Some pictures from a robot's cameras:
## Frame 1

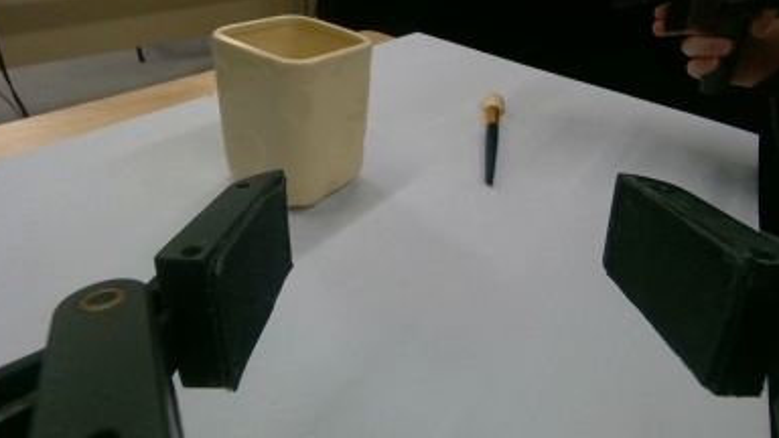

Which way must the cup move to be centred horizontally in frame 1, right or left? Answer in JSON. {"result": "right"}
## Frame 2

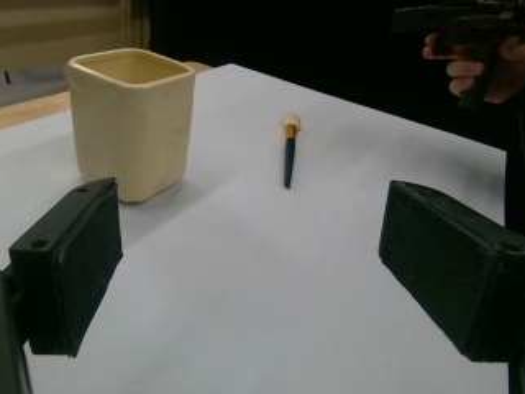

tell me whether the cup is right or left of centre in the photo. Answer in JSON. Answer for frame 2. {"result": "left"}
